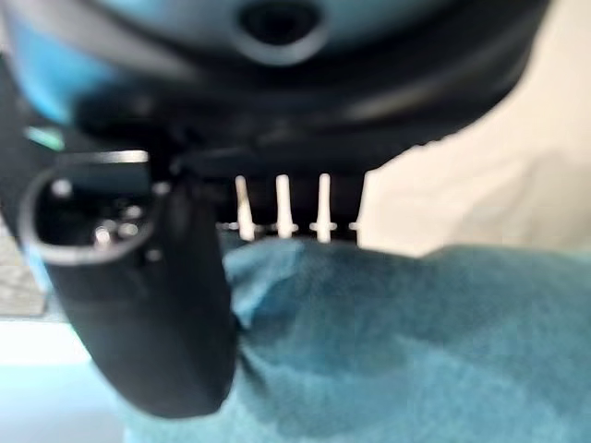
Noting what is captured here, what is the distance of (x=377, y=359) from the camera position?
11.1cm

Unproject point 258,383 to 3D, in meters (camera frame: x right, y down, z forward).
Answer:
(-0.014, 0.056, 0.103)

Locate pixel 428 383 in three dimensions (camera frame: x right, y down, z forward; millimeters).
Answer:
(50, 57, 105)

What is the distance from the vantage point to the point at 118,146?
0.222 feet

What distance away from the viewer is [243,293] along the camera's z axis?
0.110m

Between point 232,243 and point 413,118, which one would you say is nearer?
point 413,118

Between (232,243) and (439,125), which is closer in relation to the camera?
(439,125)

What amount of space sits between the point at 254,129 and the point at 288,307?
0.070 m

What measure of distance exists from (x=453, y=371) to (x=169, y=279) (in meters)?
0.102

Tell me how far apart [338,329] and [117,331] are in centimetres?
7.4

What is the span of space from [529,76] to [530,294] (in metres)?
0.297

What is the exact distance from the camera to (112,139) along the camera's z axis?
0.065 metres

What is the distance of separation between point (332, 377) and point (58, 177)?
0.103 m

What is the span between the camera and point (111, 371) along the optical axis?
0.087 meters

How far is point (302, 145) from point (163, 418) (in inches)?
4.32

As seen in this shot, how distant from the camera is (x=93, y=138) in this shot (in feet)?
0.212

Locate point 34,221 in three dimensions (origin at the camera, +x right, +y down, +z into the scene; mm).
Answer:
(-63, -2, 68)

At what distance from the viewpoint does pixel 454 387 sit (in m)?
0.101

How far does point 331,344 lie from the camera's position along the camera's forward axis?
10.7 centimetres

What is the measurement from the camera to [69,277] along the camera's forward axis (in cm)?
6.7

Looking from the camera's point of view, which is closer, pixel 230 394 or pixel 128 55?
pixel 128 55

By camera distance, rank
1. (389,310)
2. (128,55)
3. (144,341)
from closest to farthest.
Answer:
(128,55)
(144,341)
(389,310)

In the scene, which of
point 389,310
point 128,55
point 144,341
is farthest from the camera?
point 389,310
